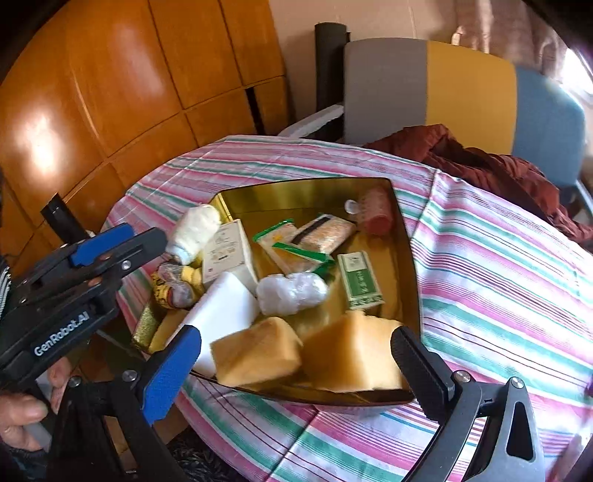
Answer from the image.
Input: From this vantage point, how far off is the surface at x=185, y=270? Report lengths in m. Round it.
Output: 0.22 meters
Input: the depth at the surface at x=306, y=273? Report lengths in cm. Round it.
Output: 21 centimeters
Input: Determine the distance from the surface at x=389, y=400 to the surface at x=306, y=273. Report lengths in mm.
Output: 133 millimeters
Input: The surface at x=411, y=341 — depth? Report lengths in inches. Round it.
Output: 3 inches
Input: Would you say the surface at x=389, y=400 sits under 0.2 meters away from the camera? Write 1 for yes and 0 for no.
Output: 1
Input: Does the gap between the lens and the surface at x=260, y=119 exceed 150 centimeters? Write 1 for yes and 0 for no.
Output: 0
